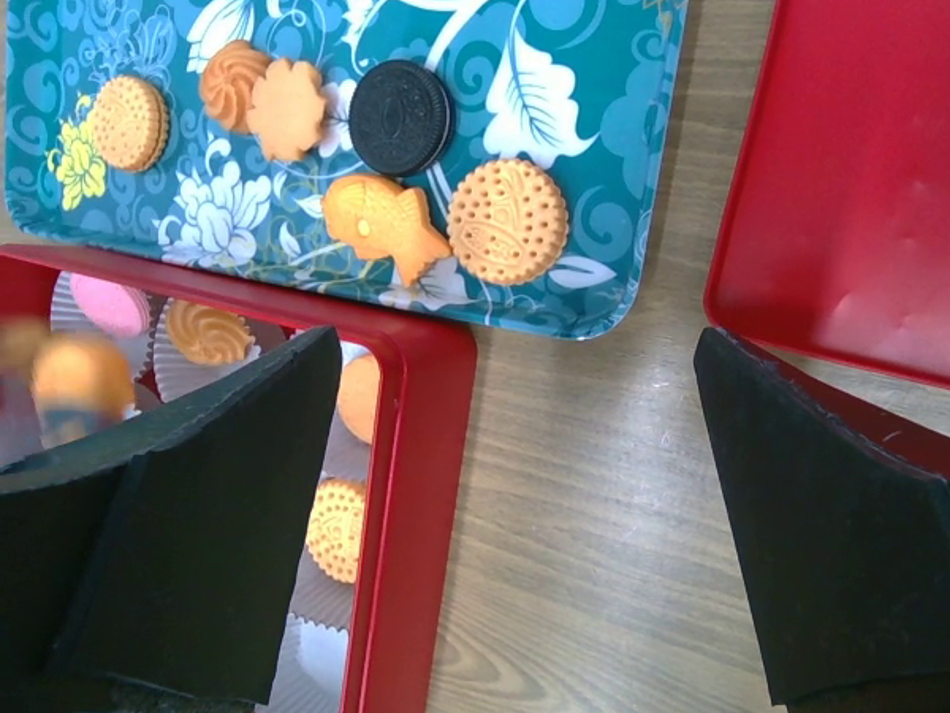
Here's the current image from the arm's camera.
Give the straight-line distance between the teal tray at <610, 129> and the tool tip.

That's about 12.8 cm.

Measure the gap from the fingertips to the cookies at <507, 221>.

Close to 10.5 cm.

